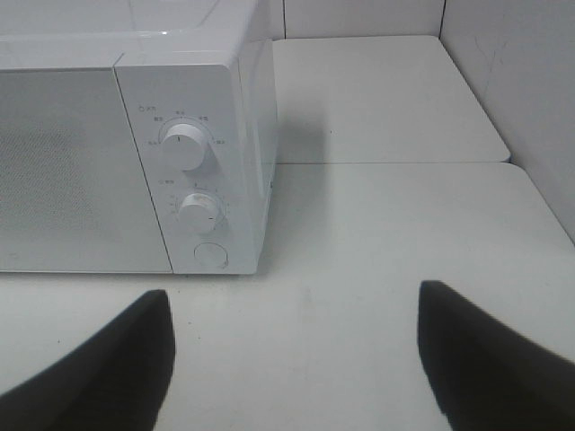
**Question:** Pixel (x=508, y=197) or pixel (x=189, y=356), which one's closer?
**Answer:** pixel (x=189, y=356)

**Question:** Estimate the depth separation of pixel (x=357, y=56) relative to pixel (x=196, y=398). (in centimeters) Number only.
**Answer:** 56.4

**Question:** how far is pixel (x=196, y=398) from pixel (x=147, y=81) in real life
(in centimeters) Number only.
**Answer:** 25.8

**Question:** Which is nearer to us in this shot, pixel (x=206, y=405) or pixel (x=301, y=324)?
**Answer:** pixel (x=206, y=405)

